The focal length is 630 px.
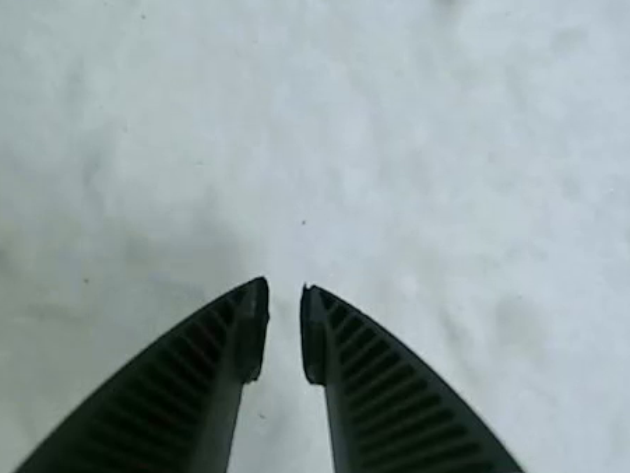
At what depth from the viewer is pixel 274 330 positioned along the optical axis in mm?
158

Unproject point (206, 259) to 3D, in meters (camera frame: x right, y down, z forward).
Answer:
(-0.027, 0.006, 0.157)

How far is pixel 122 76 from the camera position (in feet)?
0.512

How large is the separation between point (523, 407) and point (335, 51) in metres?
0.101

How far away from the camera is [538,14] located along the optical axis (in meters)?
0.159

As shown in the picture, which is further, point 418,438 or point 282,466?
point 282,466

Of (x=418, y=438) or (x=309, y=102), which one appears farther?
(x=309, y=102)

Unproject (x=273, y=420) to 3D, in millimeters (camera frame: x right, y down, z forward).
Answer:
(-11, 46, 159)

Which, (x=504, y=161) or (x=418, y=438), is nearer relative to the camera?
(x=418, y=438)

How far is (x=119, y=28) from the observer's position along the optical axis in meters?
0.156

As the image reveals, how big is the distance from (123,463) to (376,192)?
3.62 inches

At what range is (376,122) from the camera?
15.8 cm

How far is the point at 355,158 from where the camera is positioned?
0.518ft

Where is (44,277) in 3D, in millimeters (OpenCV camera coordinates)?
(-67, 10, 156)

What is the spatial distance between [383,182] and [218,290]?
49mm

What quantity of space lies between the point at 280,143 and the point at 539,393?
0.299 ft

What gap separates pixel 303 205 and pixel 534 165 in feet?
0.194

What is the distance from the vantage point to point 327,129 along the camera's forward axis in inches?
6.20

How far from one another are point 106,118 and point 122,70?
0.012 metres

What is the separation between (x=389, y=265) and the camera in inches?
6.24

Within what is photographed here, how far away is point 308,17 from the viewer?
6.19 inches
